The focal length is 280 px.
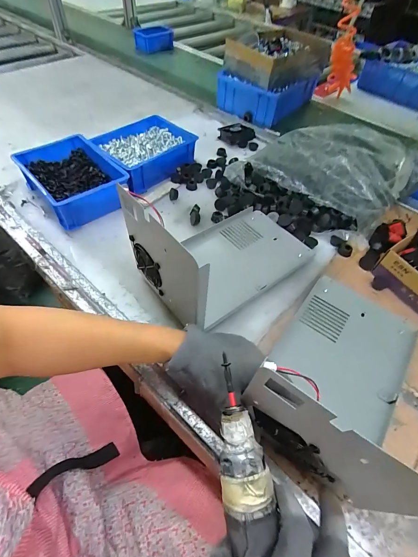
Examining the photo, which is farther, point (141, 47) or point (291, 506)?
point (141, 47)

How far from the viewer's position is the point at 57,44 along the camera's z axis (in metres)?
1.188

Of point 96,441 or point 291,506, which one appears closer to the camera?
point 291,506

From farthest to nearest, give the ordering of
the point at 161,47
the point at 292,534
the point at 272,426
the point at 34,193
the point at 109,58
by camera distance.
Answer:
1. the point at 161,47
2. the point at 109,58
3. the point at 34,193
4. the point at 272,426
5. the point at 292,534

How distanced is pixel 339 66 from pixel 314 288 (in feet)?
3.083

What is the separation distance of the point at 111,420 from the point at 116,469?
0.292 feet

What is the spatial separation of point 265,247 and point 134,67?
1.010m

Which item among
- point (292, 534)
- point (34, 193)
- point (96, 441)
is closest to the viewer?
point (292, 534)

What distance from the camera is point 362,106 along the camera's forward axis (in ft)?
3.340

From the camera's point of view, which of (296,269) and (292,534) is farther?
(296,269)

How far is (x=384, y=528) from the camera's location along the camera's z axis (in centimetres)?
28.4

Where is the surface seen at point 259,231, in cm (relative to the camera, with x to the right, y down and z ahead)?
(9.5, -8.7, 53.5)

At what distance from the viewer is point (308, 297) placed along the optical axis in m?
0.442

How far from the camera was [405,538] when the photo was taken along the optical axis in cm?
28.0

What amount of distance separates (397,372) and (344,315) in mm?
98

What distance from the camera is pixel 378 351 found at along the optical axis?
392 millimetres

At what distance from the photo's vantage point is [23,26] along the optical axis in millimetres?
1326

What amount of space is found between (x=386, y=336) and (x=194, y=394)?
287 mm

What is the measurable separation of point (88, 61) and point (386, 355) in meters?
1.379

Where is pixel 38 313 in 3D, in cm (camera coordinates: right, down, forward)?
(-18.7, 3.9, 30.2)

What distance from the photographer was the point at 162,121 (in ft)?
2.240

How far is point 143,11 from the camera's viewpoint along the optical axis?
1.842 metres

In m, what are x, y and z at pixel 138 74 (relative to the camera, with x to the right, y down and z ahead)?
(-0.264, -0.761, 1.087)
